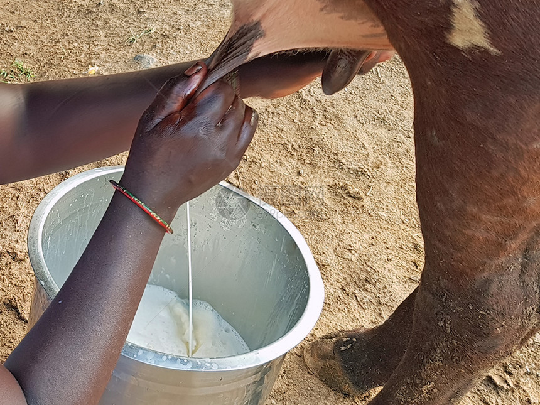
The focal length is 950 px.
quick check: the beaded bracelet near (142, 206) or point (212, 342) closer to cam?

The beaded bracelet near (142, 206)

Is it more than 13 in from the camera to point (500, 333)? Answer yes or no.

Yes

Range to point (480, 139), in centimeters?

66.5 cm

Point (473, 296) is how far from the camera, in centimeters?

74.3 cm

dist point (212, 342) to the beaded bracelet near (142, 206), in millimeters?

353 mm

